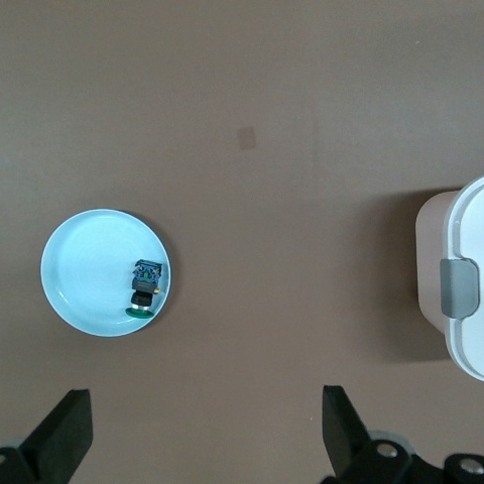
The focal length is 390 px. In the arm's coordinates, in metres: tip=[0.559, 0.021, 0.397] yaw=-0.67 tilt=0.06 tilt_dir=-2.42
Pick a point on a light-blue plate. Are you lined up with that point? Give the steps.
Light-blue plate: at (93, 252)
Spot straight below the gripper: (230, 247)
Gap right in the picture ≈ -0.198 m
Gap up in the picture ≈ -0.003 m
Picture right, in the arm's axes = (cos(yaw), sin(yaw)) = (cos(-0.67), sin(-0.67)) = (0.784, -0.621)
Picture up, in the arm's axes = (-sin(yaw), cos(yaw)) = (0.621, 0.784)
Move = gap right × picture right + gap up × picture up = -0.198 × (0.784, -0.621) + (-0.003) × (0.621, 0.784) = (-0.157, 0.121) m
Target = tip + move = (0.559, 0.021) + (-0.157, 0.121) = (0.402, 0.142) m
Length of the move = √((-0.157)² + 0.121²) = 0.198 m
Lined up (within 0.02 m)? 0.198 ≥ 0.02, so no
